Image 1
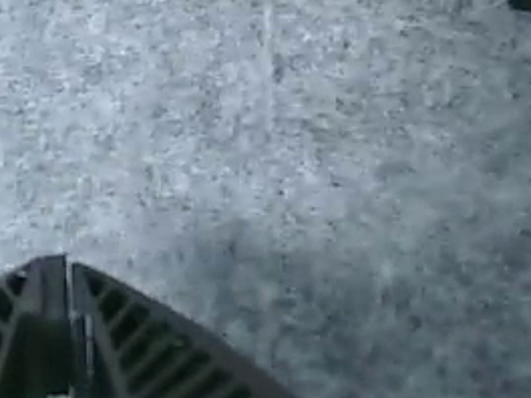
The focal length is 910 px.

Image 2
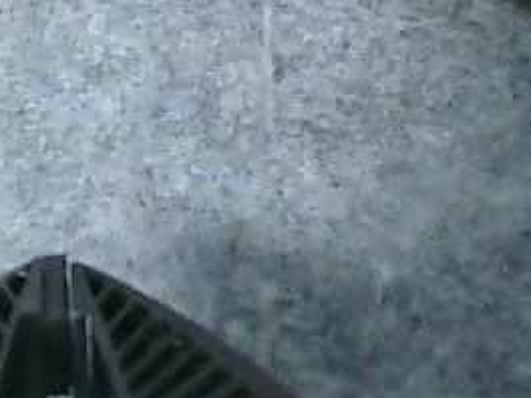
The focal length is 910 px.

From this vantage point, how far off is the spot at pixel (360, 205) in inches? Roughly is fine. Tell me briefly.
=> I'd say 7 inches.
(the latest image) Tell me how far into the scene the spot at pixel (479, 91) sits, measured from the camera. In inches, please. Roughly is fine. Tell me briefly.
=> About 7 inches.
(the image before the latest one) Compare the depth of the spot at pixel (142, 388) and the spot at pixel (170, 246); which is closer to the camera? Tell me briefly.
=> Pretty sure it's the spot at pixel (142, 388).
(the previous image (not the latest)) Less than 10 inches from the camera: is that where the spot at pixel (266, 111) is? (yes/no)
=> yes
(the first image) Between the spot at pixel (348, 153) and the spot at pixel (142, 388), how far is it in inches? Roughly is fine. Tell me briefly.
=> Approximately 3 inches.
